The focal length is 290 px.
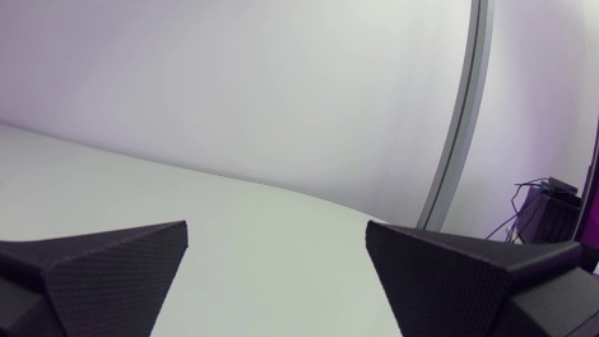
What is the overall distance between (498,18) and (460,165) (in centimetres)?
64.2

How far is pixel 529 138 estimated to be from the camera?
0.943m

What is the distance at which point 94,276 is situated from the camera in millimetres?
50

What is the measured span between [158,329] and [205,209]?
320mm

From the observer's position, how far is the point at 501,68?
82.7 centimetres

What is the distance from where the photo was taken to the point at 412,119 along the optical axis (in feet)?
2.757

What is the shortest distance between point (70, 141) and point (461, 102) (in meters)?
1.077

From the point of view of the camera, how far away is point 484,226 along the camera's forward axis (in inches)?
40.05

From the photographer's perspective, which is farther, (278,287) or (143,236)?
(278,287)

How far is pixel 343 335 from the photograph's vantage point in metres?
0.309

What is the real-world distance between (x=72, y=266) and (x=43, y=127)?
0.946m

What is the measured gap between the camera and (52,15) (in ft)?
1.742

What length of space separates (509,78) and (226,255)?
1102 mm

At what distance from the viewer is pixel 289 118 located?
2.531 feet

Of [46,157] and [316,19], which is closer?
[46,157]

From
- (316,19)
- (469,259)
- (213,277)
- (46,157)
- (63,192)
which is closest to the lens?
(469,259)

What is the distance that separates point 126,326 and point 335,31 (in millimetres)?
794

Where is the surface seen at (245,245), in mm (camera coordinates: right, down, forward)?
(-87, 127, 459)

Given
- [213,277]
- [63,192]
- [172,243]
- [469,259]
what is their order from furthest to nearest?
[63,192] > [213,277] > [172,243] > [469,259]

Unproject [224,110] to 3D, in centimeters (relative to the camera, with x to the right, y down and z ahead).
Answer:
(-19.5, -15.1, 73.2)

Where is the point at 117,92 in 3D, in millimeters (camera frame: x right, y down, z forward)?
(-491, -202, 657)

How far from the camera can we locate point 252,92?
73.3 cm

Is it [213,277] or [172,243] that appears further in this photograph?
[213,277]
